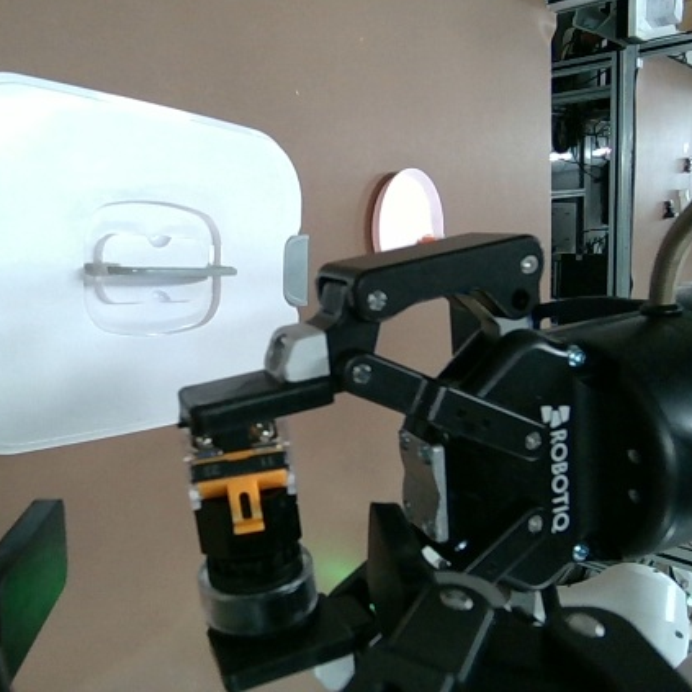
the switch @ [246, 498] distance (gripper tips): 0.7 in.
